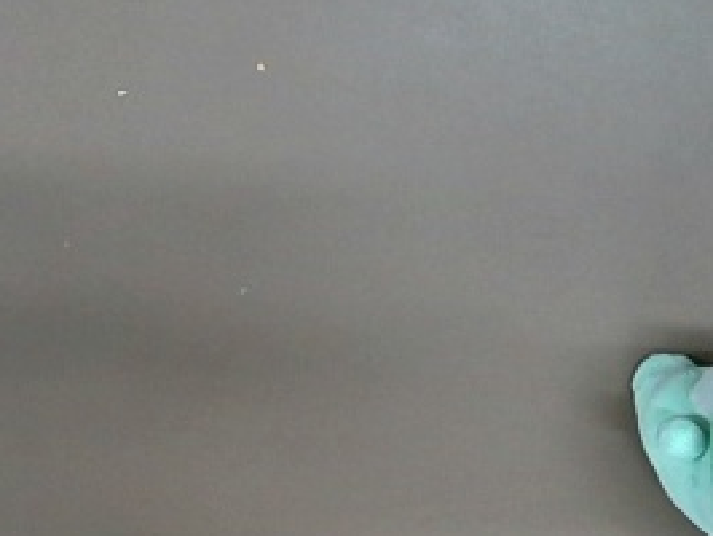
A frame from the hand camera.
camera to the surface at (497, 272) distance pls
(in cm) Answer in a sentence. -> The surface at (497, 272) sits about 62.5 cm away.
From the camera, how far is the surface at (443, 320) in cm? Tell me briefly. -> Close to 63.1 cm.
Please estimate how far the surface at (127, 124) lies from the surface at (497, 272). (in cm) Answer in a sentence. -> The distance is about 23.7 cm.
Looking at this photo, what's the depth of the surface at (54, 280) in cm? Tell me briefly. -> Approximately 62.9 cm.
what depth is the surface at (355, 389) at
(in cm) Tell me briefly. -> Looks like 63.9 cm.
